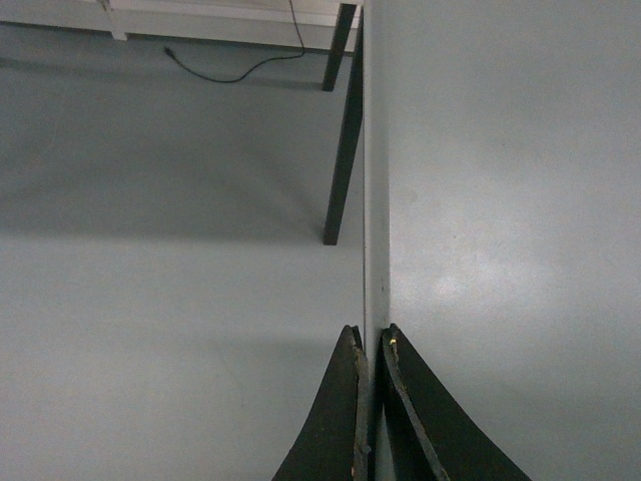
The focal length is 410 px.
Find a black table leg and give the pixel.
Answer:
[346,140]

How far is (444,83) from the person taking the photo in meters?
0.137

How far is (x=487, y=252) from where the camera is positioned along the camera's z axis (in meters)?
0.114

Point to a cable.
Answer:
(227, 81)

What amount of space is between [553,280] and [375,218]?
53mm

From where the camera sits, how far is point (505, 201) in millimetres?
119

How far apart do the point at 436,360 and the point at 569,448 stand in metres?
0.040

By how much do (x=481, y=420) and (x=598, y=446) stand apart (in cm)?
3.2

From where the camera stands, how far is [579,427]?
0.102 m

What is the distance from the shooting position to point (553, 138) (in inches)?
4.92

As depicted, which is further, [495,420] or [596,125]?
[596,125]

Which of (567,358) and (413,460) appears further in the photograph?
(567,358)

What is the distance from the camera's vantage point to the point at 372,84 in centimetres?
13.5

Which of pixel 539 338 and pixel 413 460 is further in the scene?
pixel 539 338

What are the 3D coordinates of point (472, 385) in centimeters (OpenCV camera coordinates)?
(3.7, 3.6, 10.4)

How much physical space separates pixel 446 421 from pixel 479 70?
0.401 feet

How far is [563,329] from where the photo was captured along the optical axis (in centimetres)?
10.8

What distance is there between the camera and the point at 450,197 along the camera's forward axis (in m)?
0.117

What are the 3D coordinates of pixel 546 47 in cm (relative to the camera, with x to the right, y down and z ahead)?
(7.9, -7.3, 14.7)
